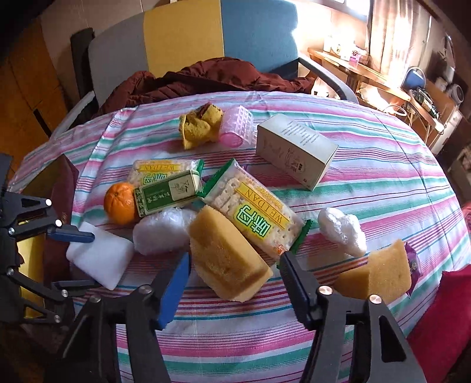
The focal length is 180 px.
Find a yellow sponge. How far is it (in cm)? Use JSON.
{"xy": [226, 253], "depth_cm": 10.9}
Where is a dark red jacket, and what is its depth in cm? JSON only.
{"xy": [206, 79], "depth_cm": 39.7}
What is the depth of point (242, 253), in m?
0.108
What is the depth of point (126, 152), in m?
0.263
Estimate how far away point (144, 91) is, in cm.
44.9
